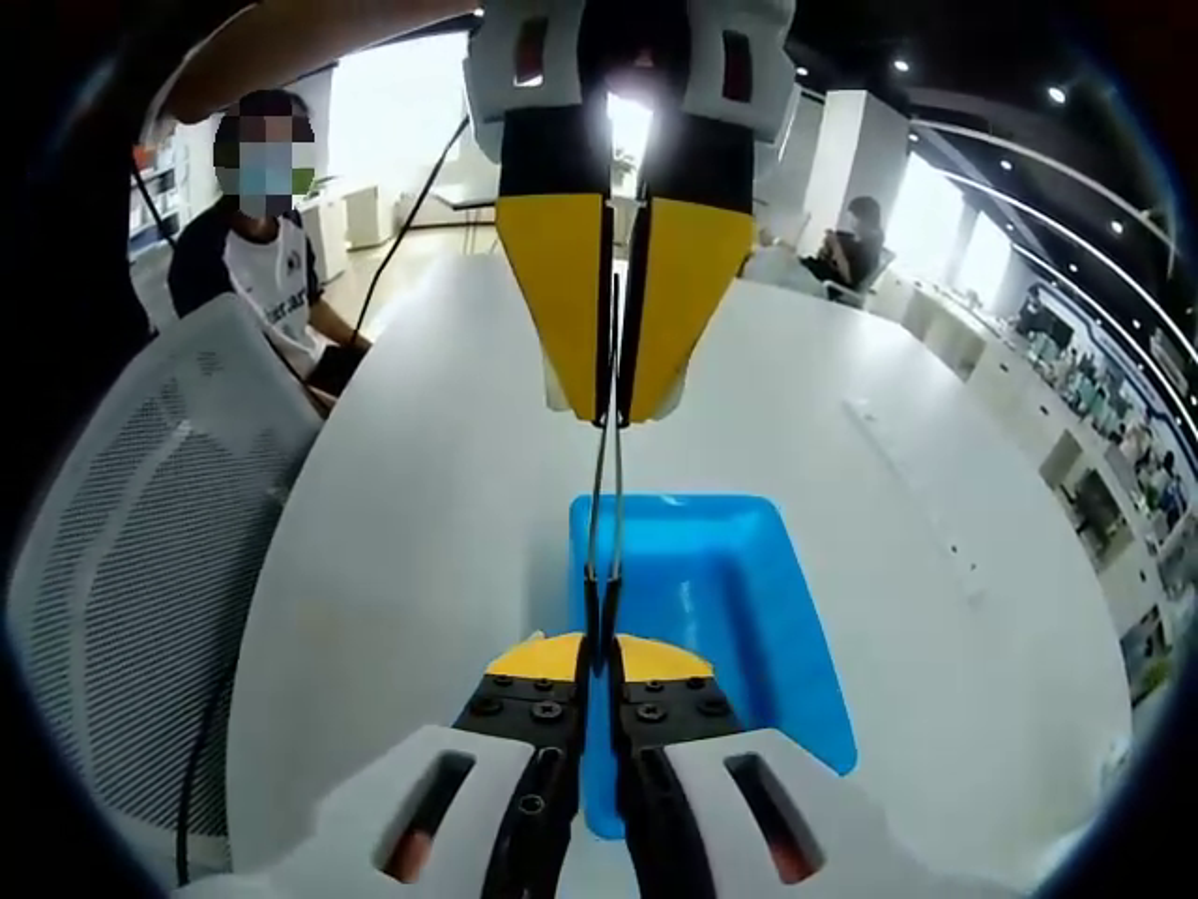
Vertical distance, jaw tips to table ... 8.0 cm
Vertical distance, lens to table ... 21.0 cm
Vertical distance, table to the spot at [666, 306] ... 18.3 cm
